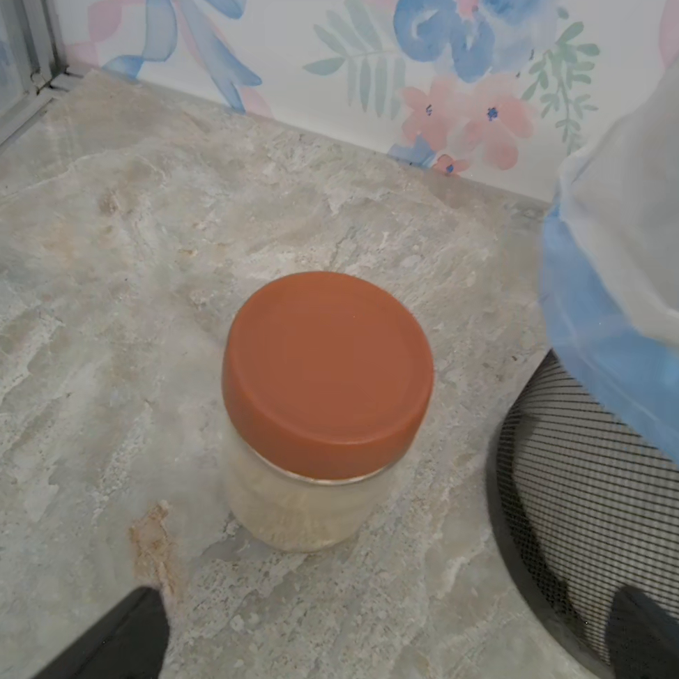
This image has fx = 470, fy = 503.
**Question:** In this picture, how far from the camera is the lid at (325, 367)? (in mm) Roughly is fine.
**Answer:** 174

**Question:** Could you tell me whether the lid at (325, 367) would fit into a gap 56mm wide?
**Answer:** no

